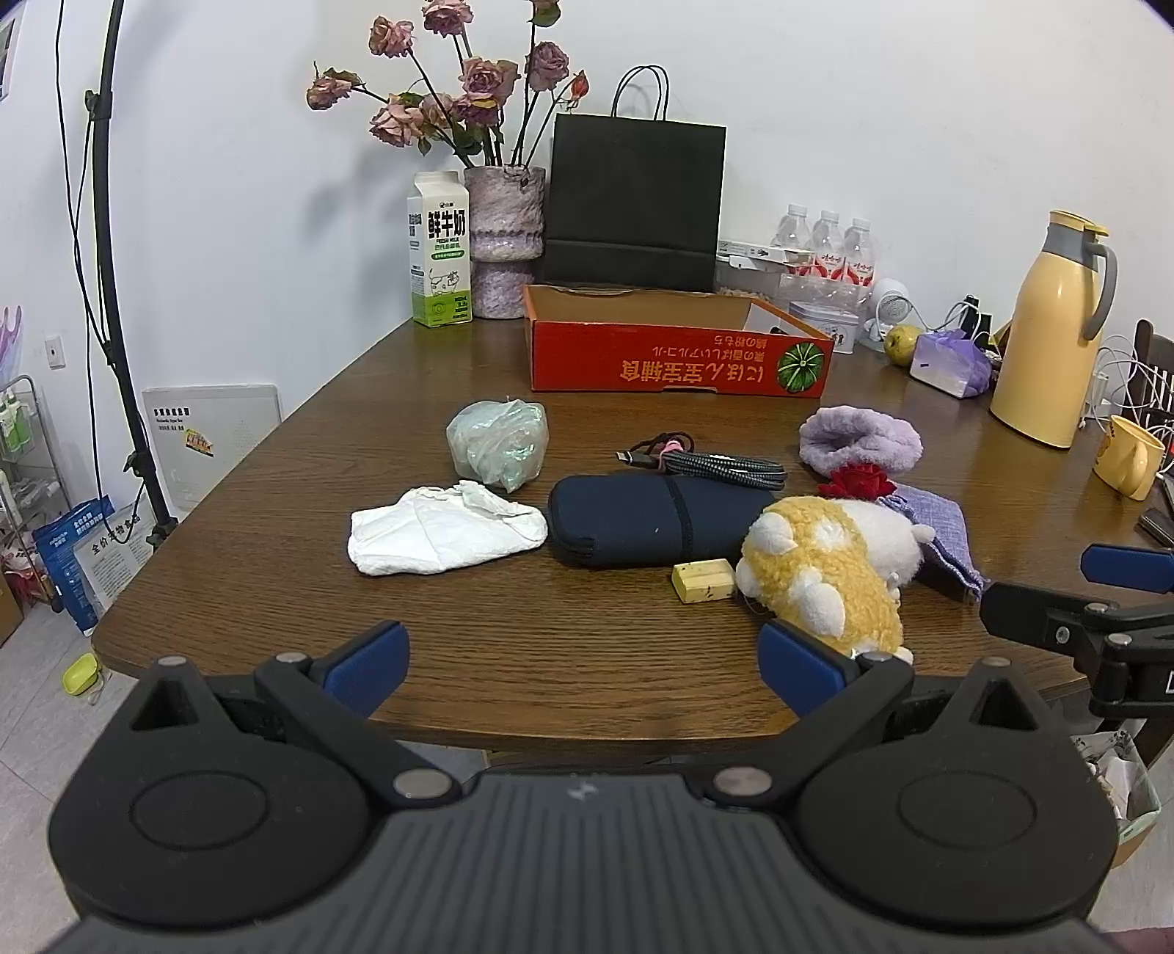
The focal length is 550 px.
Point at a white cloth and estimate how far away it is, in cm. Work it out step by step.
Pixel: (434, 531)
Opposite edges: (348, 546), (536, 508)
Size in the image = sqrt((536 - 348)**2 + (546 - 508)**2) = 192 px
Physical size ~ 11.4 cm
Depth = focal length * physical size / size in the image = 550 * 11.4 / 192 = 32.7 cm
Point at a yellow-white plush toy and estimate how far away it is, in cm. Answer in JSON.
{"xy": [829, 564], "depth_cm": 22.9}
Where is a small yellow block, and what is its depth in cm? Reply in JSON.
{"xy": [703, 581], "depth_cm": 27.9}
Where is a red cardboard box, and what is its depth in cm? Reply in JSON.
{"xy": [588, 339], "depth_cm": 51.0}
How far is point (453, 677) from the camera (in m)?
0.229
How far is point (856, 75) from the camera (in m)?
0.661
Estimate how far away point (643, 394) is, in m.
0.543
